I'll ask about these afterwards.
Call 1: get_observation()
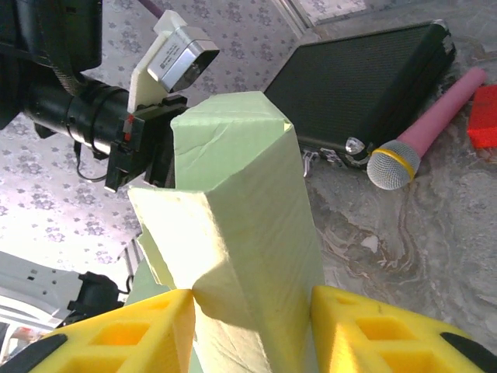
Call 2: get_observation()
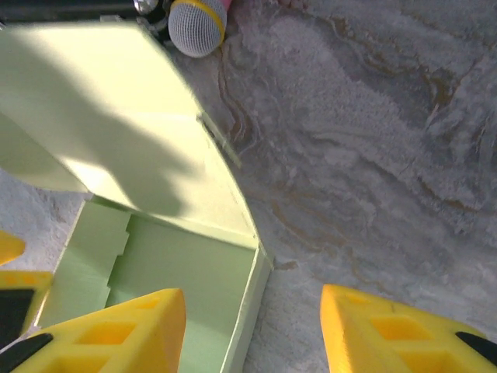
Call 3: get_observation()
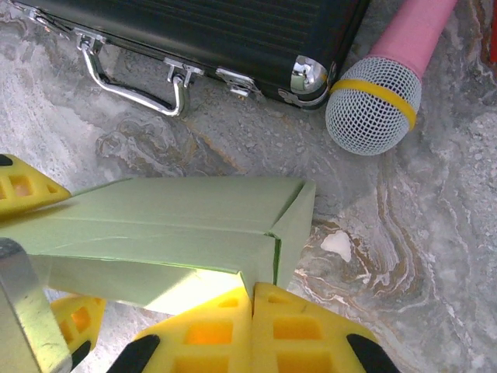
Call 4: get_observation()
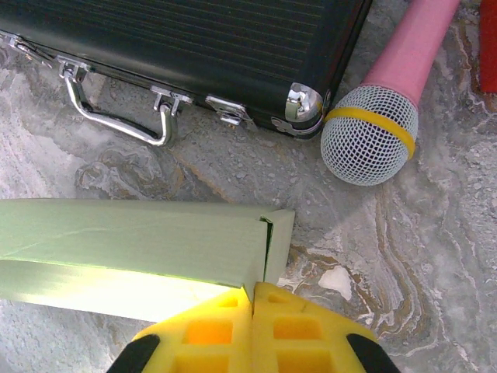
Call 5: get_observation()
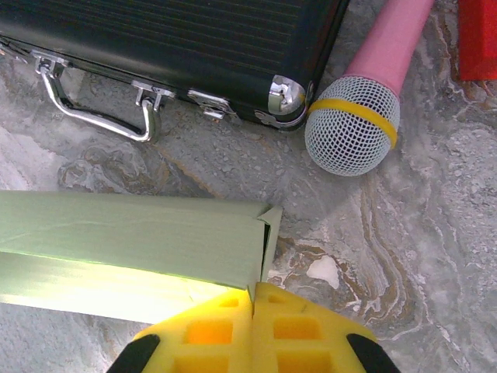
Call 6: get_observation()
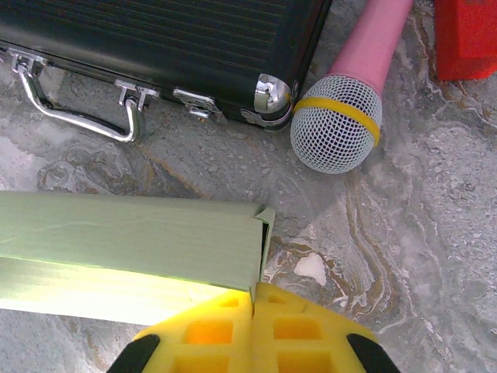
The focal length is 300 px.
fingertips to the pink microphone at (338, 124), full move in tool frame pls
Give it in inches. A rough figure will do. right by 2, up by 1 and forward by 3
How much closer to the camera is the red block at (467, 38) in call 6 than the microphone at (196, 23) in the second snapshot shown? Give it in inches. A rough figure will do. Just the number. 3
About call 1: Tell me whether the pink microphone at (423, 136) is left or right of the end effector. right
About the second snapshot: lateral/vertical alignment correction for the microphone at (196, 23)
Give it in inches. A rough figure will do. left by 2 and up by 3
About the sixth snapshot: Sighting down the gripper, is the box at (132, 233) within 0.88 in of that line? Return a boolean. False
